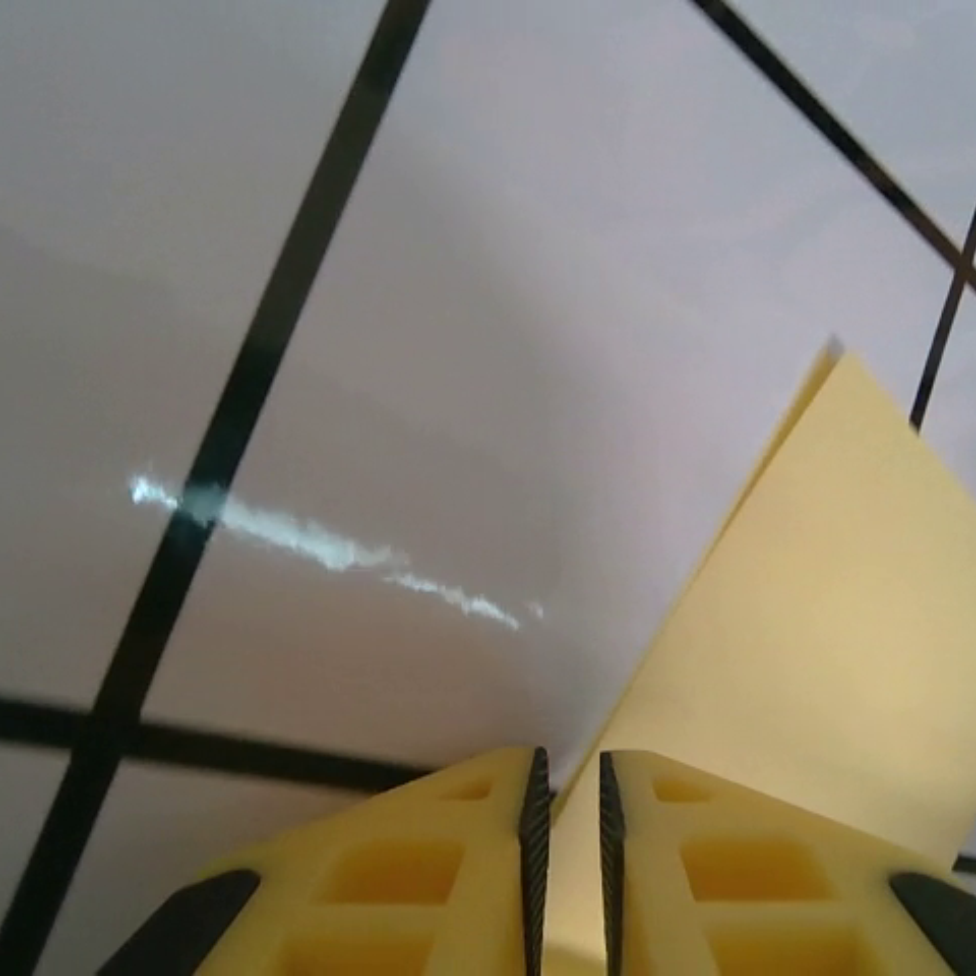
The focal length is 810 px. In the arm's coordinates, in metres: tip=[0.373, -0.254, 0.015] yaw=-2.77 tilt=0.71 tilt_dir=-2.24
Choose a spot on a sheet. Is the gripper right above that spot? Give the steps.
Sheet: at (852, 631)
Where the gripper would land: (544, 765)
Offset right in the image: about 0.060 m
Offset up in the image: about 0.007 m
Image right, in the arm's axes = (cos(yaw), sin(yaw)) = (cos(-2.77), sin(-2.77)) = (-0.932, -0.363)
Image up, in the arm's axes = (-sin(yaw), cos(yaw)) = (0.363, -0.932)
Move = offset right * image right + offset up * image up = 0.060 * (-0.932, -0.363) + 0.007 * (0.363, -0.932) = (-0.053, -0.028) m
New position = tip + move = (0.373, -0.254) + (-0.053, -0.028) = (0.320, -0.282) m
Length of the move = sqrt((-0.053)^2 + (-0.028)^2) = 0.060 m
Lined up (within 0.02 m)? 0.060 >= 0.02, so no
